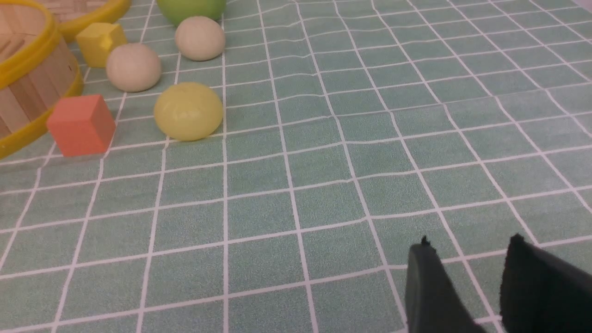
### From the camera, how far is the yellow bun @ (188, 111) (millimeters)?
334

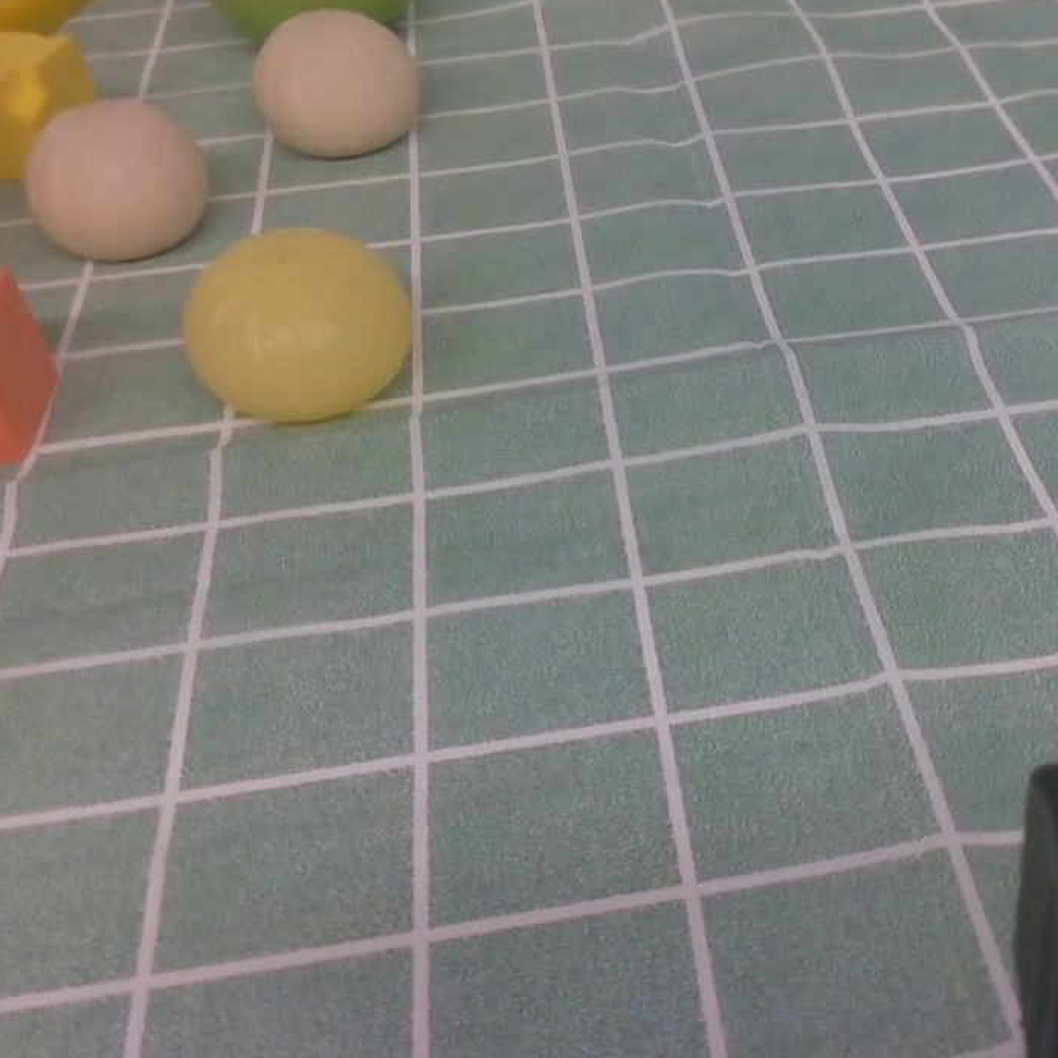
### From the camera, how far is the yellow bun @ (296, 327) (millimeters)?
334

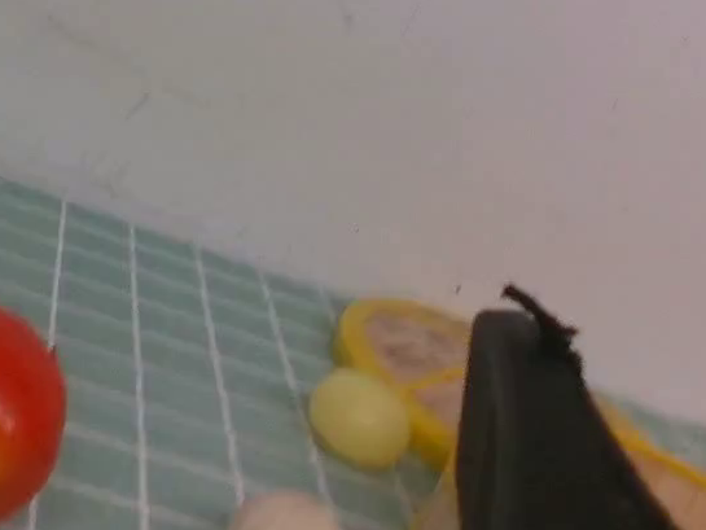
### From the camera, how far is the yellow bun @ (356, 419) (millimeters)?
555

